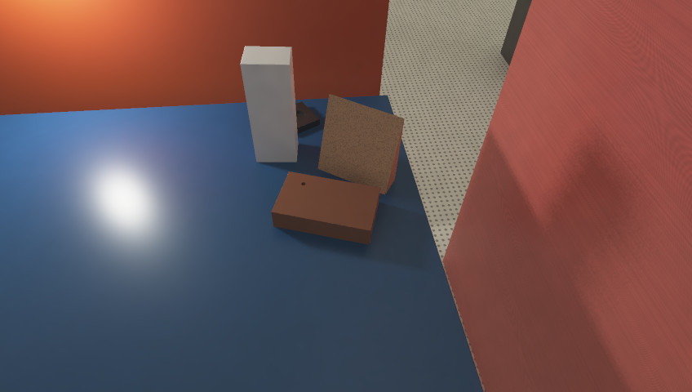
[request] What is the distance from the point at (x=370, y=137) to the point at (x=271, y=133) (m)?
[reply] about 0.205 m
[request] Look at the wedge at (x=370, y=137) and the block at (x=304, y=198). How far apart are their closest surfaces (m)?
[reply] about 0.023 m
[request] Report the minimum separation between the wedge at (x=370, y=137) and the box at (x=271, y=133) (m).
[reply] about 0.050 m
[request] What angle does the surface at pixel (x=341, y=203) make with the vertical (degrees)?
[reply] about 90 degrees
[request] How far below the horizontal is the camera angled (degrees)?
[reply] about 48 degrees
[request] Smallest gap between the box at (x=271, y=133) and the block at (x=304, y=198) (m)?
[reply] about 0.070 m
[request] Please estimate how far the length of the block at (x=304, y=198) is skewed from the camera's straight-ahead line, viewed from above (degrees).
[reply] about 80 degrees
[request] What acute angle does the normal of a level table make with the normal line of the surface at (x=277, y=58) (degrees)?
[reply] about 0 degrees
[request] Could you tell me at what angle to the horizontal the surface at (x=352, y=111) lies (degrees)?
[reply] about 72 degrees
